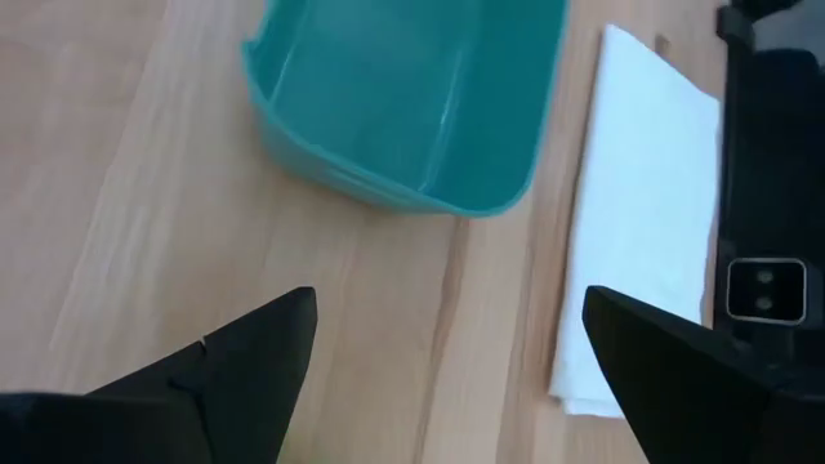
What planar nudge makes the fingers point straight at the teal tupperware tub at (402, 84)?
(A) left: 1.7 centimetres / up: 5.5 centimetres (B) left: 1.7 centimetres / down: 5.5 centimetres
A

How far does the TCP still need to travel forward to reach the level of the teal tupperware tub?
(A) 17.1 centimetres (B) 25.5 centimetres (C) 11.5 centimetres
C

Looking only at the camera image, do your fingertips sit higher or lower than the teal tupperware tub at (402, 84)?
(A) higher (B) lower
B

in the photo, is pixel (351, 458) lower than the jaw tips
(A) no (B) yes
B

